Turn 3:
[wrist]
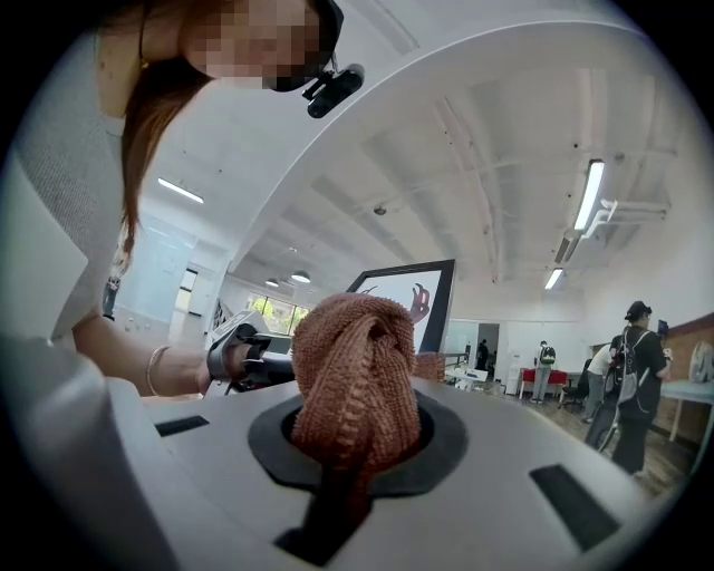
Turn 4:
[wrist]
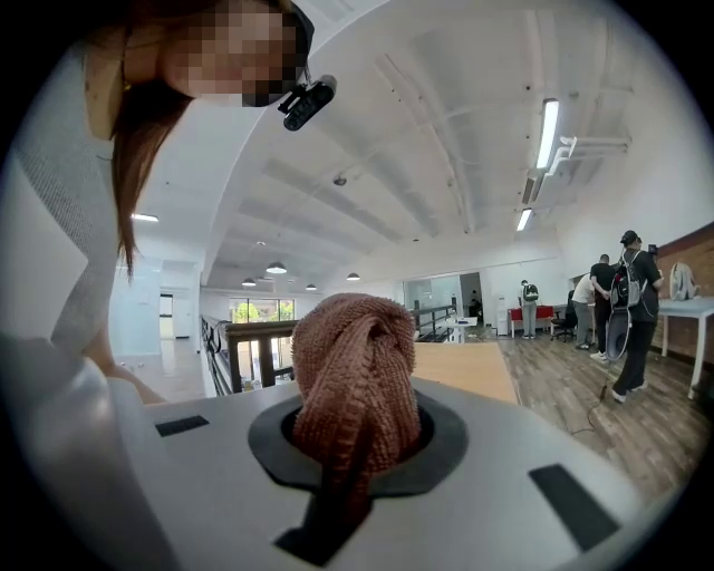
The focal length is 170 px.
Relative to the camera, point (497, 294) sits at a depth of 483 centimeters.
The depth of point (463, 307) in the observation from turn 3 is 611 centimeters.
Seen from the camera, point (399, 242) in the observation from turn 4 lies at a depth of 715 centimeters.
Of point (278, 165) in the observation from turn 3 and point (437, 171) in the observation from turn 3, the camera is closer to point (437, 171) in the observation from turn 3.
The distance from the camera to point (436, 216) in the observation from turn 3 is 335 centimeters.
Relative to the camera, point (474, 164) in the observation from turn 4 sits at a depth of 243 centimeters.
